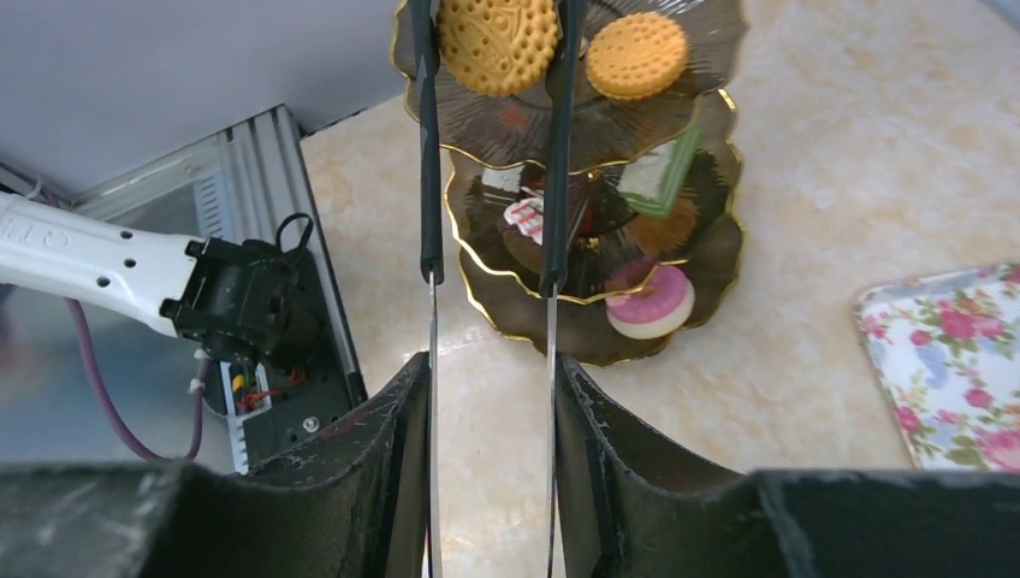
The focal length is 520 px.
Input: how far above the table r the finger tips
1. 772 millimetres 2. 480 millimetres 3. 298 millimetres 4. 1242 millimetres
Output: 3
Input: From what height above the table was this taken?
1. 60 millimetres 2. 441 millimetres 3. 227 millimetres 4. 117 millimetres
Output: 2
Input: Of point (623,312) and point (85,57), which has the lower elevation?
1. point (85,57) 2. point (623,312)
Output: 2
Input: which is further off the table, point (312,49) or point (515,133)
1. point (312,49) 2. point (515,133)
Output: 2
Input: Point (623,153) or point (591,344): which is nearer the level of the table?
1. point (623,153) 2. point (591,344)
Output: 2
